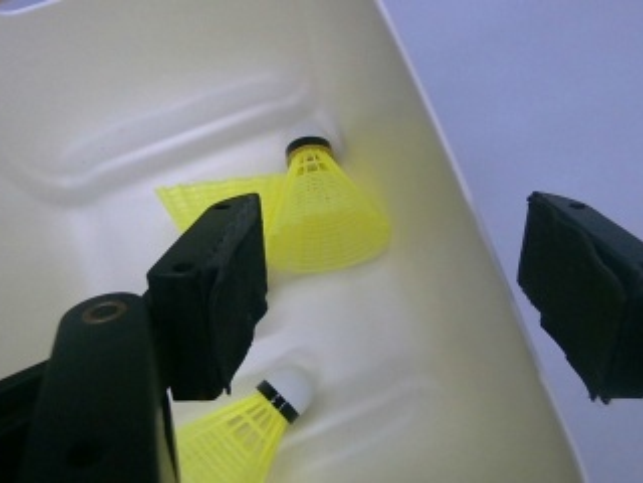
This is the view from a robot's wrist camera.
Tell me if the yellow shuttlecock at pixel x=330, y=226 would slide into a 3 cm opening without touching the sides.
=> No
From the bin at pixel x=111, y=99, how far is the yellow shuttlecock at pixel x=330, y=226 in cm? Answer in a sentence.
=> Measured point to point, the bin at pixel x=111, y=99 and the yellow shuttlecock at pixel x=330, y=226 are 16.0 cm apart.
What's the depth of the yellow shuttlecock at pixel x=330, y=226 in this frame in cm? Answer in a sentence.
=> The estimated depth of the yellow shuttlecock at pixel x=330, y=226 from the camera is 22.8 cm.
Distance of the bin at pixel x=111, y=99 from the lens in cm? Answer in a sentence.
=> The estimated depth of the bin at pixel x=111, y=99 from the camera is 26.2 cm.
